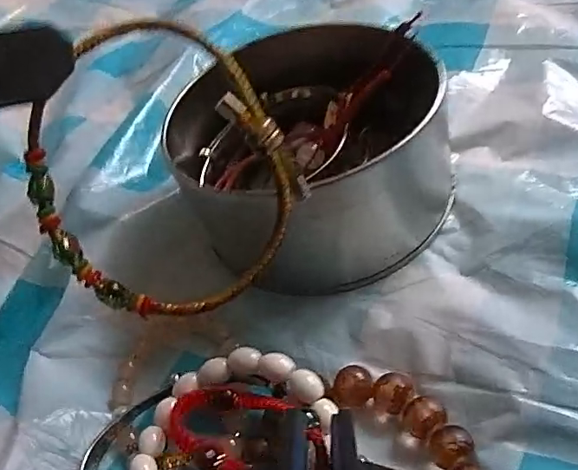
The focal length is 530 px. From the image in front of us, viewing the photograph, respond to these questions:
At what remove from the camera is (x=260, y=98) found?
21.7 centimetres

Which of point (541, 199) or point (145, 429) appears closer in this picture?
point (145, 429)

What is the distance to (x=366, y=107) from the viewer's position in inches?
7.77

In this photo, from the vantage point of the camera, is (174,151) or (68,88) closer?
(174,151)

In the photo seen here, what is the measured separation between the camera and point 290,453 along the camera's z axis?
9.7cm

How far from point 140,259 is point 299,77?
97 mm

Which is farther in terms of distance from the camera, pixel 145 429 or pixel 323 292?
pixel 323 292

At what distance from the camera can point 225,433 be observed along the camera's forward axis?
14.2 centimetres

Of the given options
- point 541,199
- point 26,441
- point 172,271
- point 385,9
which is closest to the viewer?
point 26,441

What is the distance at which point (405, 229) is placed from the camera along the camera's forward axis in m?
0.169

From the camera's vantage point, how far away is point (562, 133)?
0.635 ft

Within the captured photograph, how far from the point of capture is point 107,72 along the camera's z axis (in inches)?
13.55

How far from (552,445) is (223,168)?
0.473 feet

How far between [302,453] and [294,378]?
4.4 cm

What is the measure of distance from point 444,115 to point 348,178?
0.044 m

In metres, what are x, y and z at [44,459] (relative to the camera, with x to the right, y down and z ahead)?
(-0.073, 0.063, 0.135)

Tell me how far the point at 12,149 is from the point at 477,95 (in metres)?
0.272

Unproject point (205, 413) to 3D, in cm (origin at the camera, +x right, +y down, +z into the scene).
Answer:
(-2.4, 5.1, 14.7)

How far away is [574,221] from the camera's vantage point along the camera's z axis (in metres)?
0.160

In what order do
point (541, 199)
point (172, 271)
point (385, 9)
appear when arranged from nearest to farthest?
1. point (541, 199)
2. point (172, 271)
3. point (385, 9)

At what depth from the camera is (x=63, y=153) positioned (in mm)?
274

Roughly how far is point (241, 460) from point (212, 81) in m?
0.141

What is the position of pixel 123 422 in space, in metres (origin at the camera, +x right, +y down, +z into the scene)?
(-0.051, 0.056, 0.149)
